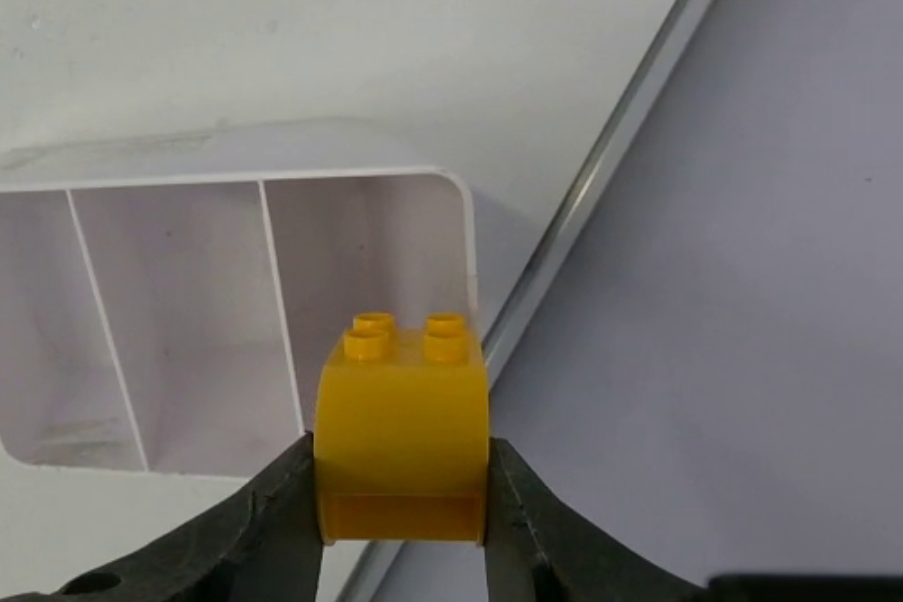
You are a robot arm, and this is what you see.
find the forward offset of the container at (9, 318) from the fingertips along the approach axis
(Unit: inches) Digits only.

3.5

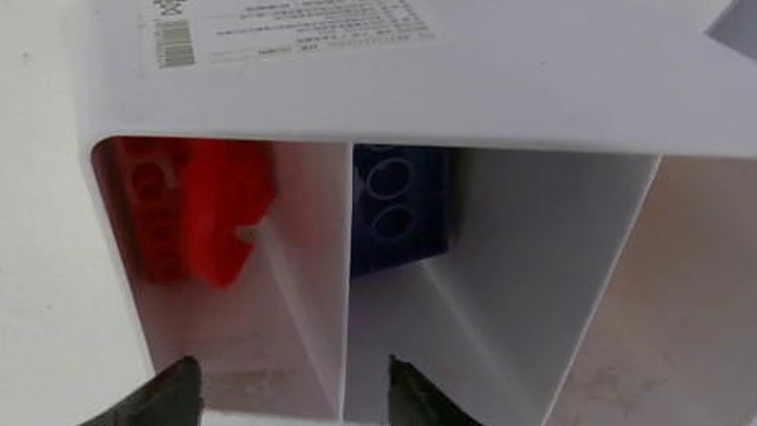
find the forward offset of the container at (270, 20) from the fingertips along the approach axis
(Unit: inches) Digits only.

2.6

